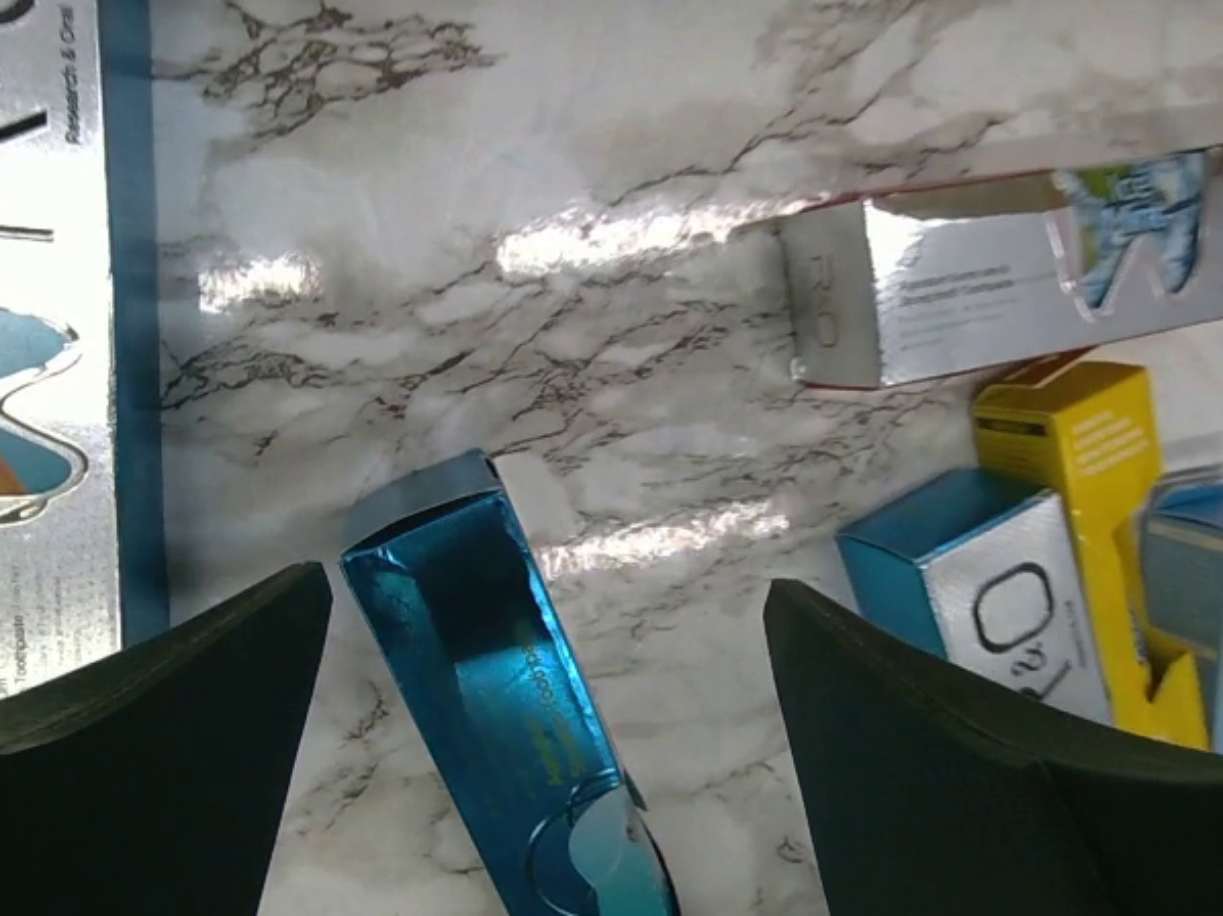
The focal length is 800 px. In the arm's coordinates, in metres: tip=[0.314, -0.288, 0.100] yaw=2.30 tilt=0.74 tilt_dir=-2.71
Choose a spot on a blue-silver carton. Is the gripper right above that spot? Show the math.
Blue-silver carton: pixel (438, 567)
Spot straight below the gripper: (509, 561)
Gap right in the image ~ -0.016 m
Gap up in the image ~ 0.001 m
Image right, in the arm's axes = (cos(yaw), sin(yaw)) = (cos(2.30), sin(2.30)) = (-0.666, 0.746)
Image up, in the arm's axes = (-sin(yaw), cos(yaw)) = (-0.746, -0.666)
Move = gap right * image right + gap up * image up = -0.016 * (-0.666, 0.746) + 0.001 * (-0.746, -0.666) = (0.010, -0.013) m
New position = tip + move = (0.314, -0.288) + (0.010, -0.013) = (0.324, -0.301) m
Length of the move = sqrt(0.010**2 + (-0.013)**2) = 0.016 m
Lined up (within 0.02 m)? 0.016 < 0.02, so yes
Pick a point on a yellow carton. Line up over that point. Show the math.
Yellow carton: pixel (1066, 424)
Spot straight below the gripper: (509, 561)
Gap right in the image ~ 0.159 m
Gap up in the image ~ 0.027 m
Image right, in the arm's axes = (cos(yaw), sin(yaw)) = (cos(2.30), sin(2.30)) = (-0.666, 0.746)
Image up, in the arm's axes = (-sin(yaw), cos(yaw)) = (-0.746, -0.666)
Move = gap right * image right + gap up * image up = 0.159 * (-0.666, 0.746) + 0.027 * (-0.746, -0.666) = (-0.126, 0.101) m
New position = tip + move = (0.314, -0.288) + (-0.126, 0.101) = (0.188, -0.187) m
Length of the move = sqrt((-0.126)**2 + 0.101**2) = 0.161 m
Already lined up (within 0.02 m)? 0.161 >= 0.02, so no
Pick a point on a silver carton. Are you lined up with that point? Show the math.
Silver carton: pixel (962, 277)
Spot straight below the gripper: (509, 561)
Gap right in the image ~ 0.115 m
Gap up in the image ~ 0.065 m
Image right, in the arm's axes = (cos(yaw), sin(yaw)) = (cos(2.30), sin(2.30)) = (-0.666, 0.746)
Image up, in the arm's axes = (-sin(yaw), cos(yaw)) = (-0.746, -0.666)
Move = gap right * image right + gap up * image up = 0.115 * (-0.666, 0.746) + 0.065 * (-0.746, -0.666) = (-0.125, 0.043) m
New position = tip + move = (0.314, -0.288) + (-0.125, 0.043) = (0.189, -0.245) m
Length of the move = sqrt((-0.125)**2 + 0.043**2) = 0.132 m
Lined up (within 0.02 m)? 0.132 >= 0.02, so no
